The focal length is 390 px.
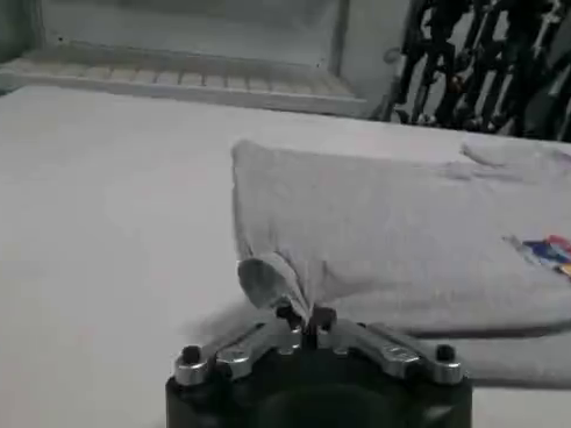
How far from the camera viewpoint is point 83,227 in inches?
11.94

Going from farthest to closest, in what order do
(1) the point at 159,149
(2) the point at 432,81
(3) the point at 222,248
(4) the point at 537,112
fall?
(4) the point at 537,112 > (2) the point at 432,81 > (1) the point at 159,149 > (3) the point at 222,248

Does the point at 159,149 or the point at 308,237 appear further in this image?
the point at 159,149

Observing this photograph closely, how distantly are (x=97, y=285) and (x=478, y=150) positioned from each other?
1.793ft

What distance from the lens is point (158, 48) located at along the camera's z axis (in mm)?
1200

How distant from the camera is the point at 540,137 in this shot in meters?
1.354

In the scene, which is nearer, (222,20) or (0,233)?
(0,233)

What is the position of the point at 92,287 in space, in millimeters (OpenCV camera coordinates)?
(-127, 49, 251)

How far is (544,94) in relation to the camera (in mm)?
1412

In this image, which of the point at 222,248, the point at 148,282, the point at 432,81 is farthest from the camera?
the point at 432,81

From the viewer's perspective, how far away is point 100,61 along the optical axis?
3.331 feet

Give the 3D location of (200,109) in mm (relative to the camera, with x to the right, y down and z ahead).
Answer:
(-131, -160, 593)

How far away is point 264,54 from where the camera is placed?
1263 mm

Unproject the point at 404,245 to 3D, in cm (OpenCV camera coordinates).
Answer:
(9.5, 2.6, 30.7)

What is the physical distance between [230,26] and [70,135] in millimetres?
906

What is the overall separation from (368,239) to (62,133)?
14.87 inches

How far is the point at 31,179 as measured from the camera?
353 millimetres

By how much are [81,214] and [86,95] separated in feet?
1.121

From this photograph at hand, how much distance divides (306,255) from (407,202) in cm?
14.2

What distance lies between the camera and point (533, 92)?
4.477ft

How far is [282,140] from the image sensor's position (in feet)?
1.721

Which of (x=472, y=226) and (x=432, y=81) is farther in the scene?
(x=432, y=81)

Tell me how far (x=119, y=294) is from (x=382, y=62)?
127.4 centimetres
